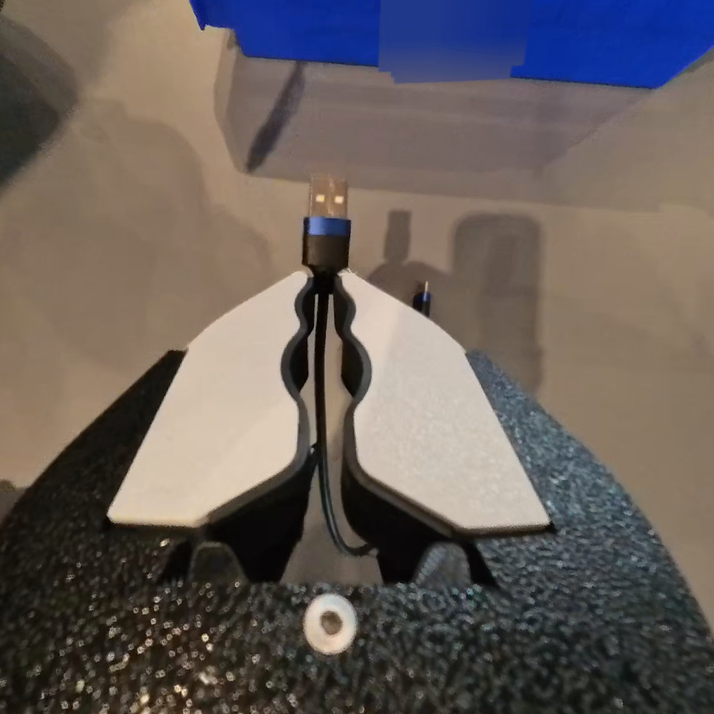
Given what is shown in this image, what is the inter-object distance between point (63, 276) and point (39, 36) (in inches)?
6.59

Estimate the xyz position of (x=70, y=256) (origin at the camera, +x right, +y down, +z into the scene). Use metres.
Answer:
(-0.172, -0.061, 0.252)

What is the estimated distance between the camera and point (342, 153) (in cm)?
26.7

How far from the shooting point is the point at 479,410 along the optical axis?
0.279ft

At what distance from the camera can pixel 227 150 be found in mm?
263

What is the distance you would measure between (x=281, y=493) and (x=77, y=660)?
30mm

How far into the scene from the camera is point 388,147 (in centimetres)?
26.9

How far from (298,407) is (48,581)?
43 millimetres

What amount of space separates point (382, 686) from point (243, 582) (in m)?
0.021

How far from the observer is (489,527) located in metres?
0.068

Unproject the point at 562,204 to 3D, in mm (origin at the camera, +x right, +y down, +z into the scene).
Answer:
(123, -94, 271)

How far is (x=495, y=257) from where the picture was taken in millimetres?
267

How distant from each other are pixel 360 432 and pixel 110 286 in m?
0.233

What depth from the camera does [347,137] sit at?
0.878ft

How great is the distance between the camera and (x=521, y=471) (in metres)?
0.076

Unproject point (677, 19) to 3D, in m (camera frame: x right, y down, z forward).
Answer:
(0.159, -0.169, 0.219)

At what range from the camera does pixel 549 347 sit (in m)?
0.264
